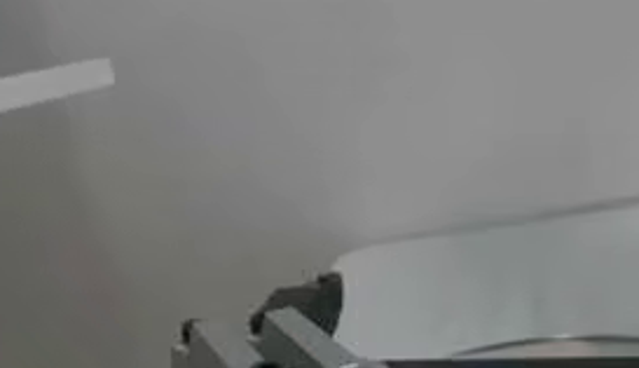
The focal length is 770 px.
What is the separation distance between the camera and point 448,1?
2.103ft

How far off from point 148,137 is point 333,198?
0.18 metres

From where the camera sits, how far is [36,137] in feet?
2.59

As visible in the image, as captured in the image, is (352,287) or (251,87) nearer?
(352,287)

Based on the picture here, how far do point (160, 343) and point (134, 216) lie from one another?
0.425 feet

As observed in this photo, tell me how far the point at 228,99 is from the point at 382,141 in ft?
0.48

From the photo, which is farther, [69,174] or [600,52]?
[69,174]

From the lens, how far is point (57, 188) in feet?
2.62

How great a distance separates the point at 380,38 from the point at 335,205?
0.16 metres

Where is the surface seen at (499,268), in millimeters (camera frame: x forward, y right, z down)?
(577, 136, 64)

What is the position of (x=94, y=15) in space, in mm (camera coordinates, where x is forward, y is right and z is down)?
(737, -202, -156)

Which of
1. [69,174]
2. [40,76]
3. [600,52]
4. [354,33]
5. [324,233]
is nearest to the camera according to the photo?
[40,76]

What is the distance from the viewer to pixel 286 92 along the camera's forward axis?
2.312ft

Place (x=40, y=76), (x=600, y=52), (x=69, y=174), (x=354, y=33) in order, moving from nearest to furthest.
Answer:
(x=40, y=76)
(x=600, y=52)
(x=354, y=33)
(x=69, y=174)

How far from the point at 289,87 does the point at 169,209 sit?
0.557 feet

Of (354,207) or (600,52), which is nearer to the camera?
(600,52)

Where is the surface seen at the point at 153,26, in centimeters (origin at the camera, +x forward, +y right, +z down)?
(72.4, -14.8, -14.3)

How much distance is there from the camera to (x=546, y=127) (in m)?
0.65

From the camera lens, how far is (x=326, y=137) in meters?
0.70

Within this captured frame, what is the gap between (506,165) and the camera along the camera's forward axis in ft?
2.18

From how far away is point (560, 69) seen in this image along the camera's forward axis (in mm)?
629

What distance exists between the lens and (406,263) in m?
0.64

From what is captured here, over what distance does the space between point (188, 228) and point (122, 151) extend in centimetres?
9.5
